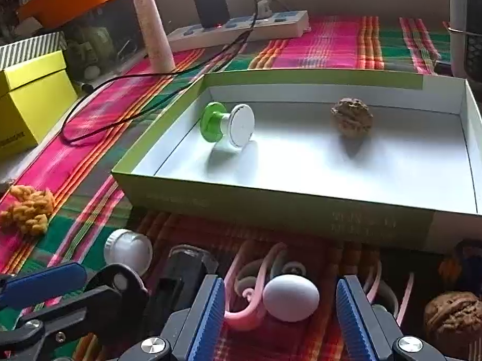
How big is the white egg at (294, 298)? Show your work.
True span ~ 2.5 cm
Opposite edges: (263, 291), (317, 304)
Span in the image = sqrt((317 - 263)**2 + (304 - 291)**2) = 56 px
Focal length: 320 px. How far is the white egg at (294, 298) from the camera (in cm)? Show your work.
Distance from the camera = focal length * true span / span in the image = 320 * 2.5 / 56 = 14.3 cm
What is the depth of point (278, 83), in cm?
27.0
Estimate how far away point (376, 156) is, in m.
0.21
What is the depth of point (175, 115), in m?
0.26
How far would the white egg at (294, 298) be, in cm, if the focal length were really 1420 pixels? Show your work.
Distance from the camera = focal length * true span / span in the image = 1420 * 2.5 / 56 = 63.4 cm
